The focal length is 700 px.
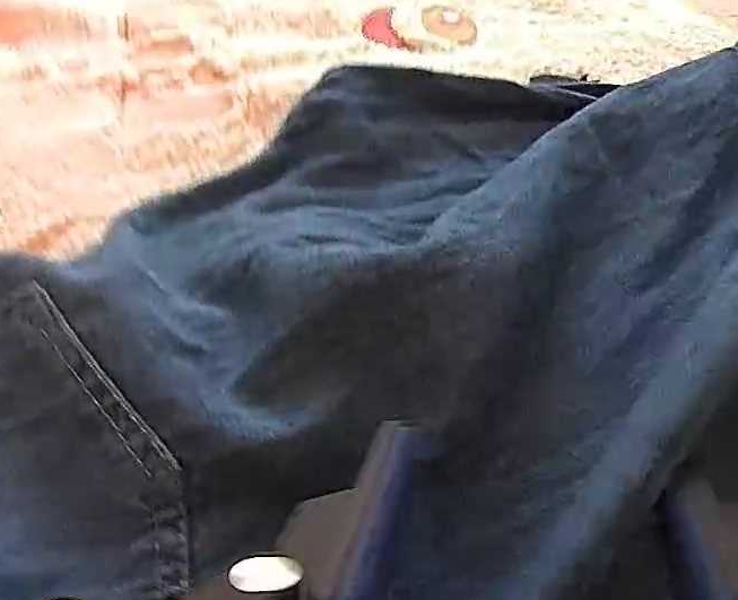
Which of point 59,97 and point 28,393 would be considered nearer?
point 28,393

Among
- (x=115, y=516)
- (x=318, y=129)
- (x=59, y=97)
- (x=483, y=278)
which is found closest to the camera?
(x=115, y=516)

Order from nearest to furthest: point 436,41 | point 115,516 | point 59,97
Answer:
point 115,516, point 59,97, point 436,41

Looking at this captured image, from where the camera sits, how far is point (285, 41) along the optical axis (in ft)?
0.922

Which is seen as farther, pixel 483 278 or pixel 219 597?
pixel 483 278

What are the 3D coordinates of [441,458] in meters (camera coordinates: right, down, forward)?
(0.014, 0.031, 0.134)

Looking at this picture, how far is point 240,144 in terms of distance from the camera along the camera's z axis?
0.236 m

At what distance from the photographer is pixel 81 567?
118 mm

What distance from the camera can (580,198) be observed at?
0.158 metres

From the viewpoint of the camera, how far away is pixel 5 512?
120mm

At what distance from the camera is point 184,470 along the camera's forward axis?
0.131 metres

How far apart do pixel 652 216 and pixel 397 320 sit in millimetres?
64

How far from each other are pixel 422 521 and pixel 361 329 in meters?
0.041

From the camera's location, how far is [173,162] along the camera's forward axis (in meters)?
0.229

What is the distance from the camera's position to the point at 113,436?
5.31 inches

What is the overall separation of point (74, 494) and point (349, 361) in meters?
0.064

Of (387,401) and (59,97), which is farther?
(59,97)

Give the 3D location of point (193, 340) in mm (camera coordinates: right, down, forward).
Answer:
(-39, 9, 149)

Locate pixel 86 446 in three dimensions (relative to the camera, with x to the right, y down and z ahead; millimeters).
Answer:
(-59, 30, 133)

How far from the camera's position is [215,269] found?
163 mm

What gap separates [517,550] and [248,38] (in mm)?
238

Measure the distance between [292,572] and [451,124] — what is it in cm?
15.9

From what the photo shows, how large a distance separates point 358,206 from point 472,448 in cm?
7.7
